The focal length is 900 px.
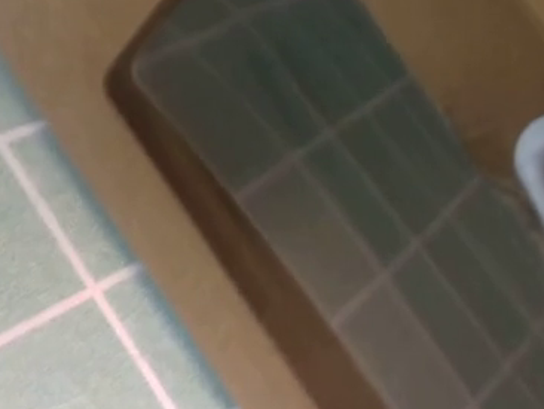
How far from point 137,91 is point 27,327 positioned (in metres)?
0.069

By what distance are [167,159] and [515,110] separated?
0.109m

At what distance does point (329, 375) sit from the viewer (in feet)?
0.754

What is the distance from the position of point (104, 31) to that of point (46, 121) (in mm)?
49

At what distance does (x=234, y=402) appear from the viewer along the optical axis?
10.23 inches

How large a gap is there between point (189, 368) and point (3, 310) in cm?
5.3

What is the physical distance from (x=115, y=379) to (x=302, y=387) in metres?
0.052

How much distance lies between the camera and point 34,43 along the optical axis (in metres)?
0.254

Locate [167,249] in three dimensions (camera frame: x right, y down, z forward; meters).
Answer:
(-0.029, 0.012, 0.250)

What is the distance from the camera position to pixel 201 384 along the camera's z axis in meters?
0.258

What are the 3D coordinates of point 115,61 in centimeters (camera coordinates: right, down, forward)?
(-4.0, -3.7, 23.3)

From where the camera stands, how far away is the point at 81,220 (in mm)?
265

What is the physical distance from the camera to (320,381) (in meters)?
0.230

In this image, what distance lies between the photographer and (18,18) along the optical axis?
255 millimetres

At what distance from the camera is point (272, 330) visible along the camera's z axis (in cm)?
23.3

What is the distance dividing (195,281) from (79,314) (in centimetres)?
3.3

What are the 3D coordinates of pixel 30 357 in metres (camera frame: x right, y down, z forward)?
(-0.062, 0.040, 0.239)

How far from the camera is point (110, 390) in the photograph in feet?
0.804
